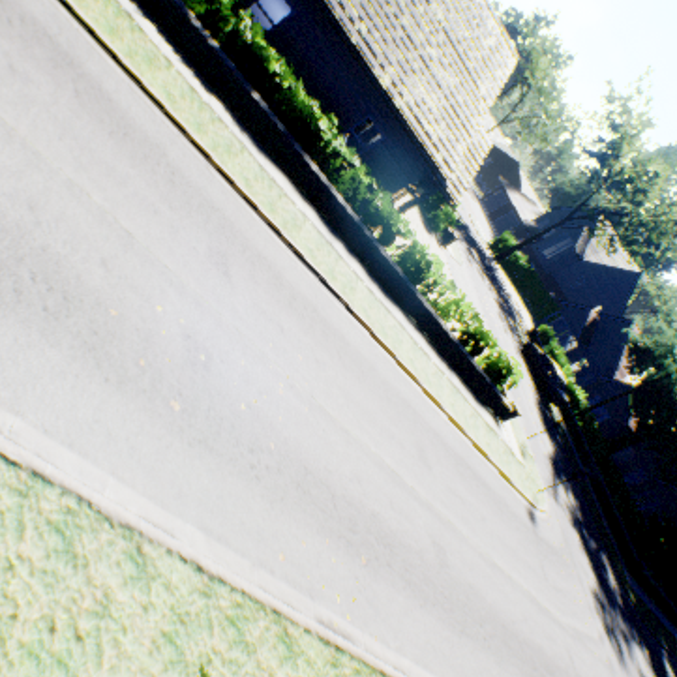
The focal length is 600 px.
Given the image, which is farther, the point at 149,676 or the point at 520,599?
the point at 520,599

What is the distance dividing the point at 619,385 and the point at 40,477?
52355mm

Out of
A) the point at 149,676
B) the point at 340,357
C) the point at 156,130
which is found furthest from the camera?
the point at 340,357

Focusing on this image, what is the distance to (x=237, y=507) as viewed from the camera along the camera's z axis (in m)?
8.94

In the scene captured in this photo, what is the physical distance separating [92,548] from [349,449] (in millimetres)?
6941

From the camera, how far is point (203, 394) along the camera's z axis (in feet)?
30.9

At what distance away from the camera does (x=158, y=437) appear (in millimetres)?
8165

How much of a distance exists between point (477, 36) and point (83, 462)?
20.8m

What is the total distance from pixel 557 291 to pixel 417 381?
5283 cm

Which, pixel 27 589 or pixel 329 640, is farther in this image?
pixel 329 640

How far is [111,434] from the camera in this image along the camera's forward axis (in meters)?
7.50

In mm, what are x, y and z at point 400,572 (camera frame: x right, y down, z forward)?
(1191, 4493, 12287)

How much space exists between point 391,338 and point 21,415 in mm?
12843

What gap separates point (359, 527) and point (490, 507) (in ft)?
28.9

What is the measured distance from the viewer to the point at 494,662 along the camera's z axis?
14136 mm

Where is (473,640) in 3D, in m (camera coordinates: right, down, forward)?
(2.89, 6.40, 13.75)

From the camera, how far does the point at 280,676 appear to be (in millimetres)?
8064

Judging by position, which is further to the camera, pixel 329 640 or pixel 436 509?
pixel 436 509

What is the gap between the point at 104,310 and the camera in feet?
27.2

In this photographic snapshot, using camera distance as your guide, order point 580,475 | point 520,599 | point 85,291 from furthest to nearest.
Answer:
point 580,475, point 520,599, point 85,291

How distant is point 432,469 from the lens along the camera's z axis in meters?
16.4

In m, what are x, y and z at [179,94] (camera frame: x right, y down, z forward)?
(-3.72, -5.72, 13.39)

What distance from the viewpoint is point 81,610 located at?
6.09 m
